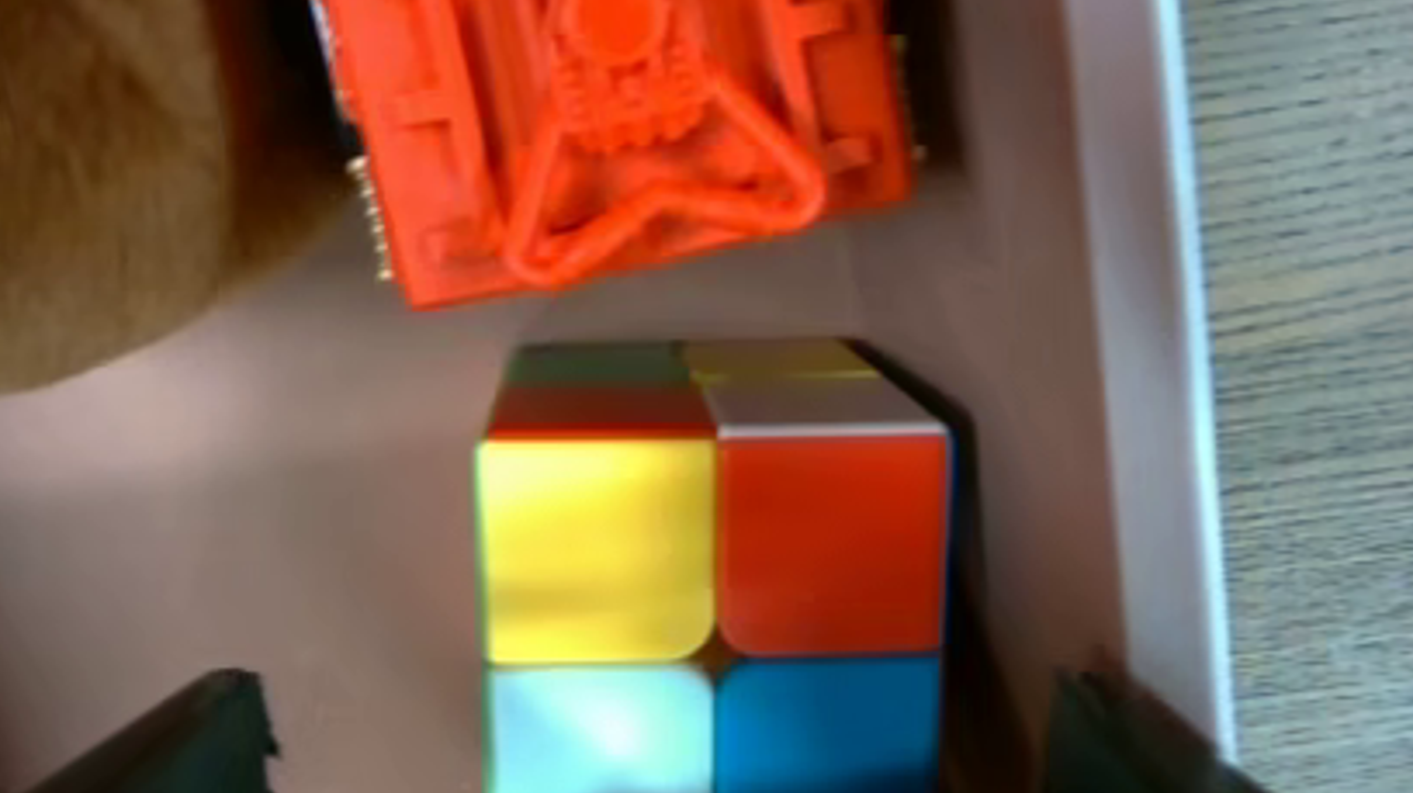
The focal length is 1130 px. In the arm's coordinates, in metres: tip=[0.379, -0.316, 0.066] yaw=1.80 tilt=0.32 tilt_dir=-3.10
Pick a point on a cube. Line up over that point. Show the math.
Cube: at (711, 476)
Spot straight below the gripper: (642, 629)
Offset right in the image ≈ 0.007 m
Offset up in the image ≈ 0.017 m
Image right, in the arm's axes = (cos(yaw), sin(yaw)) = (cos(1.80), sin(1.80)) = (-0.227, 0.974)
Image up, in the arm's axes = (-sin(yaw), cos(yaw)) = (-0.974, -0.227)
Move = offset right × image right + offset up × image up = 0.007 × (-0.227, 0.974) + 0.017 × (-0.974, -0.227) = (-0.018, 0.003) m
Goal = tip + move = (0.379, -0.316) + (-0.018, 0.003) = (0.361, -0.313) m
Distance to move = √((-0.018)² + 0.003²) = 0.018 m
Lined up already (within 0.02 m)? 0.018 < 0.02, so yes
